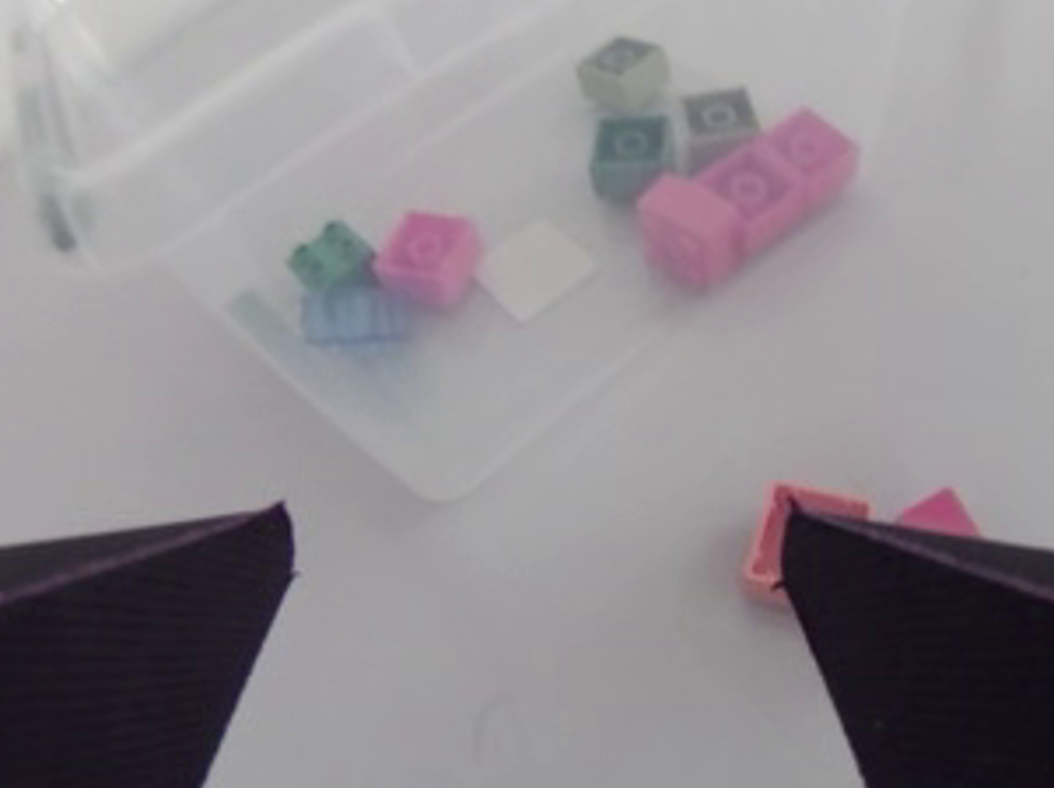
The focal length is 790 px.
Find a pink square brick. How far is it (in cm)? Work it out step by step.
Position in the image: (432, 257)
Opposite edges: (409, 300), (450, 218)
Span in pixels = sqrt((450 - 409)**2 + (300 - 218)**2) = 92 px
True span ~ 2.2 cm
Depth = focal length * true span / span in pixels = 790 * 2.2 / 92 = 18.9 cm
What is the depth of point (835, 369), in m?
0.264
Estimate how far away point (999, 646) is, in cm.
6.0
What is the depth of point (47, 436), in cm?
33.1
